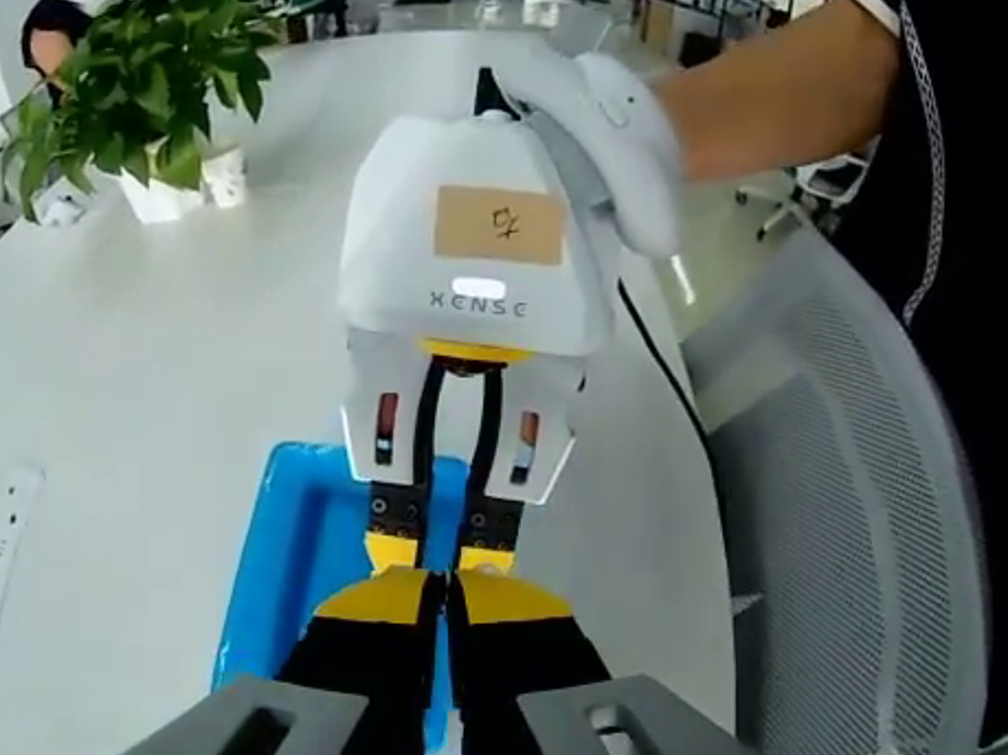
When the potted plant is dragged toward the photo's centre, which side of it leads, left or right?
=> right
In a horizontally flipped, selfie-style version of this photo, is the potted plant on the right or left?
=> right
